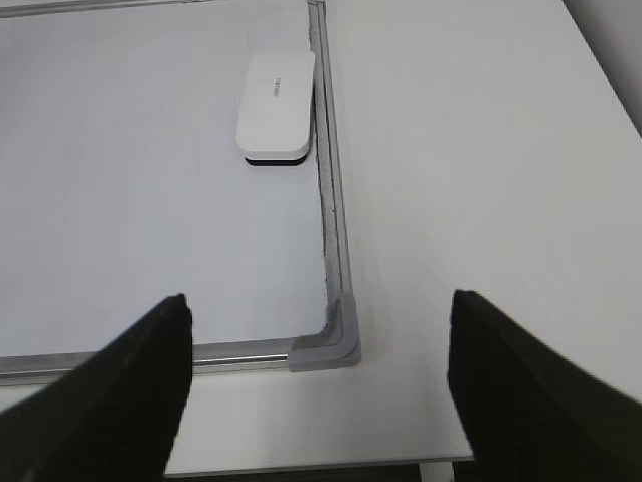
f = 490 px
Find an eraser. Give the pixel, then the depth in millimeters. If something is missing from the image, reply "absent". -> <278, 109>, 454 mm
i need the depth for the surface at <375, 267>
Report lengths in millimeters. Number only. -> 371
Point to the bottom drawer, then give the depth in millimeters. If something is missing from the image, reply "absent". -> absent
